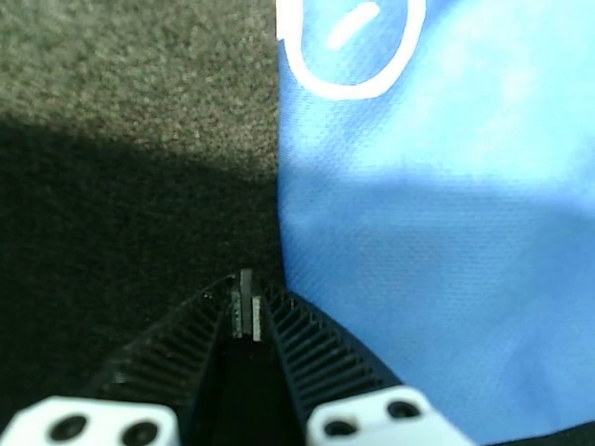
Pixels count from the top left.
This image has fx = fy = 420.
**Question:** How far away does the spot at 398,140 sit from the point where this was shot? Use a full sentence.
**Answer:** Relative to the camera, the spot at 398,140 sits at a depth of 10.8 centimeters.

**Question:** Camera-to-spot at 120,178 range? Use a full sentence.
**Answer:** The range from the camera to the spot at 120,178 is 10.8 centimeters.

**Question:** Can you see whether the spot at 165,119 or the spot at 337,408 is farther from the camera? Use a full sentence.
**Answer:** Comparing how far the spot at 165,119 and the spot at 337,408 are from the camera, the farther is the spot at 165,119.

**Question:** Quick one: depth of the spot at 450,315? Use a full sentence.
**Answer:** Seen from the camera, the spot at 450,315 lies at a depth of 12.2 centimeters.

**Question:** Tell me how far into the scene the spot at 348,210 sits, measured from the camera. Use a full sentence.
**Answer:** The z-distance from the camera to the spot at 348,210 is 11.0 centimeters.

**Question:** What is the depth value of the spot at 82,231? Use a full sentence.
**Answer:** From the viewpoint of this photo, the spot at 82,231 is 11.2 centimeters away.

